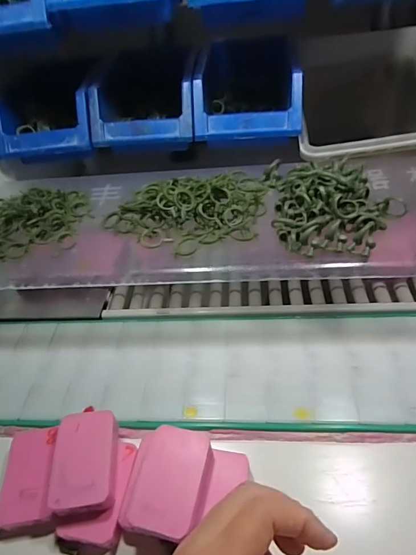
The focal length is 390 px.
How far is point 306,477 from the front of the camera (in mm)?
305

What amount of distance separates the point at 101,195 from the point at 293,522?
362 mm

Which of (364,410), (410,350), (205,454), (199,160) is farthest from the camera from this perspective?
(199,160)

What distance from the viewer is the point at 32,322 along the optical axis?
1.478 ft

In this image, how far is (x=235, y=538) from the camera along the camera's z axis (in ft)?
0.64

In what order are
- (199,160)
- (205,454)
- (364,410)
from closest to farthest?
(205,454), (364,410), (199,160)

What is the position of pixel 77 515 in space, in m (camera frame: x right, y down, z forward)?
(-0.096, 0.176, 0.289)

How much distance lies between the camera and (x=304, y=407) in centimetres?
34.4

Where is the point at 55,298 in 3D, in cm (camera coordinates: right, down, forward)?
(-19.0, 2.7, 48.7)

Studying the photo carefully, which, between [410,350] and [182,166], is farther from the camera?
[182,166]

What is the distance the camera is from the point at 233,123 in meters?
0.45

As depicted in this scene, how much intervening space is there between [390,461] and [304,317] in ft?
0.50

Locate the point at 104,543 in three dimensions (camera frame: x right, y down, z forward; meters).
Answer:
(-0.074, 0.190, 0.280)

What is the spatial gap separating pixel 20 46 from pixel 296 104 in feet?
1.10

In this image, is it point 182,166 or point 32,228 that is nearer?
point 32,228

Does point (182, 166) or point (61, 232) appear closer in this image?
point (61, 232)

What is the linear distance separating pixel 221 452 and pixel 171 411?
0.207 ft

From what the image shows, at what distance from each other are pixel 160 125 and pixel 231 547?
0.41m

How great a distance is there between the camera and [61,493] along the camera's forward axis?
0.29 meters

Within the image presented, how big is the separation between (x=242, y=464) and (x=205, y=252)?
0.18 m

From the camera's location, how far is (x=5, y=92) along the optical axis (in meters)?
0.47

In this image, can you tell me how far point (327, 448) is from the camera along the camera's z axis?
32.3 centimetres

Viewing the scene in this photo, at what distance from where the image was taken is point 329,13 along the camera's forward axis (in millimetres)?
512
